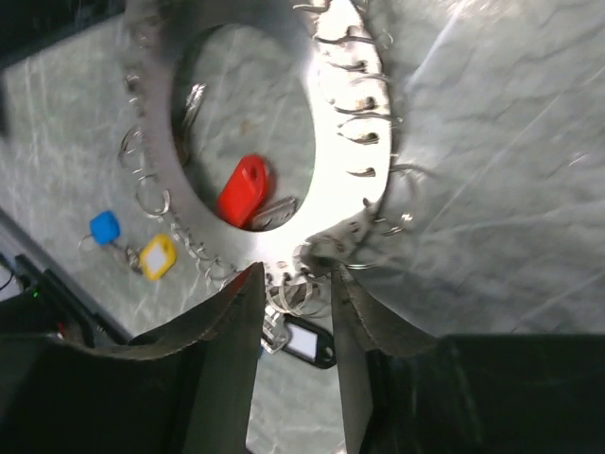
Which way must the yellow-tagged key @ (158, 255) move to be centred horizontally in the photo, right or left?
right
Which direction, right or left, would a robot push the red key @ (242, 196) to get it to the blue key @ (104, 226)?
left
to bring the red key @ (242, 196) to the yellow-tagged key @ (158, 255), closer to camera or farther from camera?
farther
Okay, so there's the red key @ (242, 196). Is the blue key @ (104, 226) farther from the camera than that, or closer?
farther
